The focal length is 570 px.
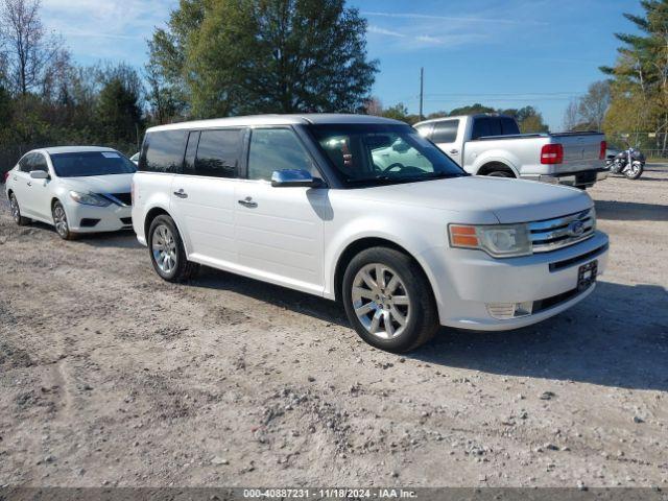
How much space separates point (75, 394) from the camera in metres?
3.96

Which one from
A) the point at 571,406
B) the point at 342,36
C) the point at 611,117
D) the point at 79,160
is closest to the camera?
the point at 571,406

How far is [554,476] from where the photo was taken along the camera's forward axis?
288cm

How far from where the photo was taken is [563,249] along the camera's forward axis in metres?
4.23

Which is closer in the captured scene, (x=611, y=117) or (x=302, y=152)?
(x=302, y=152)

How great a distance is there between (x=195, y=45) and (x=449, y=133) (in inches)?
997

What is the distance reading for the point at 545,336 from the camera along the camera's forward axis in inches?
186

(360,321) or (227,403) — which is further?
(360,321)

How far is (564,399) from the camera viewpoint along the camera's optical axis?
3.67 metres

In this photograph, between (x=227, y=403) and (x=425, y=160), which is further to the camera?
(x=425, y=160)

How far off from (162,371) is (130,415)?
2.26 ft

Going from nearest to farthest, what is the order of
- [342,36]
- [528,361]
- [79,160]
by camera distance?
[528,361], [79,160], [342,36]

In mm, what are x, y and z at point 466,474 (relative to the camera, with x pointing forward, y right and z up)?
(2930, 673, -1142)

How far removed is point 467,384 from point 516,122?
34.2 feet

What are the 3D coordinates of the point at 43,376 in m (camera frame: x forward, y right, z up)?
(4.26, -2.16, -0.93)

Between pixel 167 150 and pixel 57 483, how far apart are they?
440 centimetres

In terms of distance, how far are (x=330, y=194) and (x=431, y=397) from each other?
1.84 metres

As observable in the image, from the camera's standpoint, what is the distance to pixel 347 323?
5.27 metres

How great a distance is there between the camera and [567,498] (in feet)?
8.91

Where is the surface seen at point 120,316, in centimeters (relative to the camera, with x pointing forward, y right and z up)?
(565, -210, -65)

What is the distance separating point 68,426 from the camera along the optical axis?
3520 millimetres

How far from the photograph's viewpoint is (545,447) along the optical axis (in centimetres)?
314

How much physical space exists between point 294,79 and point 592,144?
76.6 ft
